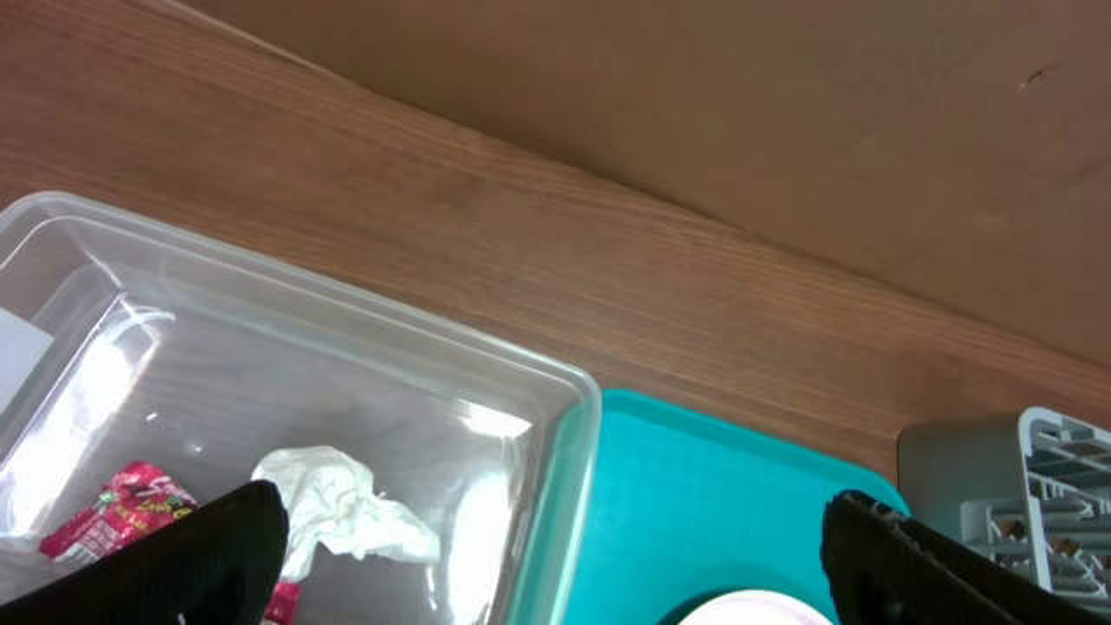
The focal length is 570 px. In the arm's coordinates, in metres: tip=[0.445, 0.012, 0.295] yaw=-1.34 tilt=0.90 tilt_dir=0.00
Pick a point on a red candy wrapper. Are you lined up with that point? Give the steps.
Red candy wrapper: at (144, 502)
Where the gripper would land if lowered straight down: (423, 544)
Offset right in the image ≈ -0.152 m
Offset up in the image ≈ 0.018 m
Image right, in the arm's axes = (cos(yaw), sin(yaw)) = (cos(-1.34), sin(-1.34)) = (0.229, -0.973)
Image up, in the arm's axes = (-sin(yaw), cos(yaw)) = (0.973, 0.229)
Move = offset right × image right + offset up × image up = -0.152 × (0.229, -0.973) + 0.018 × (0.973, 0.229) = (-0.017, 0.152) m
New position = tip + move = (0.445, 0.012) + (-0.017, 0.152) = (0.428, 0.164) m
Distance to move = √((-0.017)² + 0.152²) = 0.153 m
Lined up (within 0.02 m)? 0.153 ≥ 0.02, so no
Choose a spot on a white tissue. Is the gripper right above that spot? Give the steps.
White tissue: at (341, 518)
Where the gripper would land if lowered straight down: (423, 544)
Offset right in the image ≈ -0.047 m
Offset up in the image ≈ 0.012 m
Image right, in the arm's axes = (cos(yaw), sin(yaw)) = (cos(-1.34), sin(-1.34)) = (0.229, -0.973)
Image up, in the arm's axes = (-sin(yaw), cos(yaw)) = (0.973, 0.229)
Move = offset right × image right + offset up × image up = -0.047 × (0.229, -0.973) + 0.012 × (0.973, 0.229) = (0.001, 0.048) m
New position = tip + move = (0.445, 0.012) + (0.001, 0.048) = (0.446, 0.060) m
Distance to move = √(0.001² + 0.048²) = 0.048 m
Lined up (within 0.02 m)? 0.048 ≥ 0.02, so no
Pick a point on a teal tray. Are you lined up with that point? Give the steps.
Teal tray: at (712, 493)
Where the gripper would land if lowered straight down: (423, 544)
Offset right in the image ≈ 0.213 m
Offset up in the image ≈ 0.039 m
Image right, in the arm's axes = (cos(yaw), sin(yaw)) = (cos(-1.34), sin(-1.34)) = (0.229, -0.973)
Image up, in the arm's axes = (-sin(yaw), cos(yaw)) = (0.973, 0.229)
Move = offset right × image right + offset up × image up = 0.213 × (0.229, -0.973) + 0.039 × (0.973, 0.229) = (0.087, -0.198) m
New position = tip + move = (0.445, 0.012) + (0.087, -0.198) = (0.532, -0.186) m
Distance to move = √(0.087² + (-0.198)²) = 0.216 m
Lined up (within 0.02 m)? 0.216 ≥ 0.02, so no
